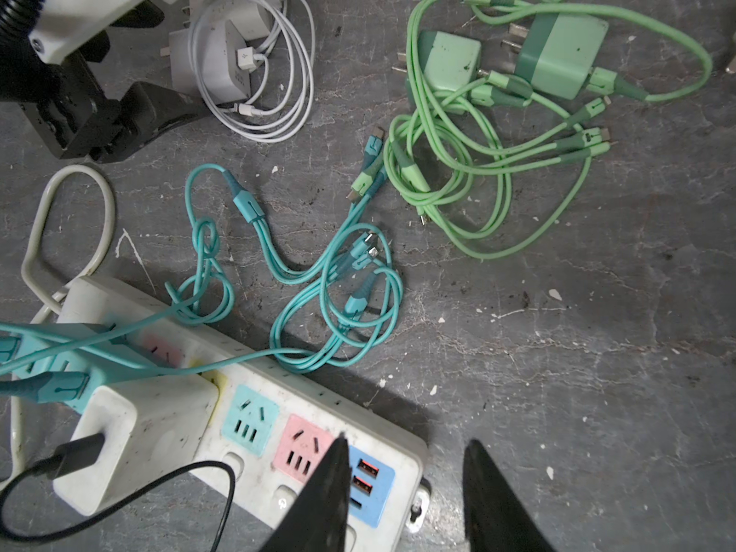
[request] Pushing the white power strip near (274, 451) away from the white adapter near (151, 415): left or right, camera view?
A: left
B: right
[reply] B
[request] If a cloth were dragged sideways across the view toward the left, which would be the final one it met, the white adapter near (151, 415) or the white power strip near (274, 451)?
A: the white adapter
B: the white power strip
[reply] A
